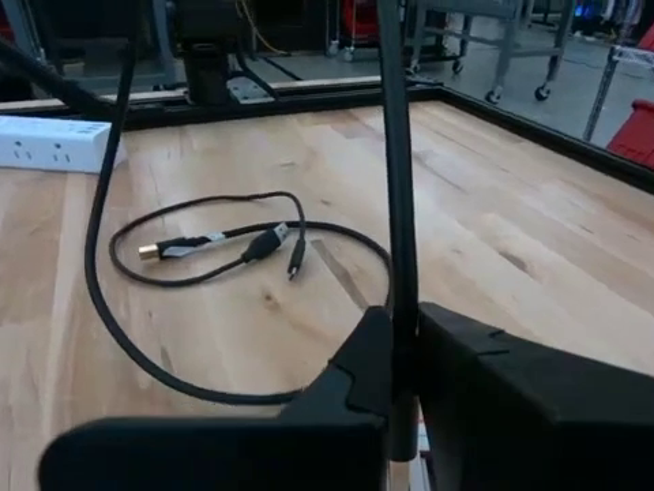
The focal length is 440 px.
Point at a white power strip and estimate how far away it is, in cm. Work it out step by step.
Pixel: (41, 143)
Endpoints: (36, 168), (40, 119)
Span in the image = √((40 − 36)² + (168 − 119)²) = 49 px
Actual span ≈ 5.0 cm
Depth = focal length × actual span / span in the image = 440 × 5.0 / 49 = 44.9 cm
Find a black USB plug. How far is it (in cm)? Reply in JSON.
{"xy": [269, 240], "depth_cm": 33.1}
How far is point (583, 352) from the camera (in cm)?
26.2
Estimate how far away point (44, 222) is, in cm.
35.5
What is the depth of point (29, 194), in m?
0.393
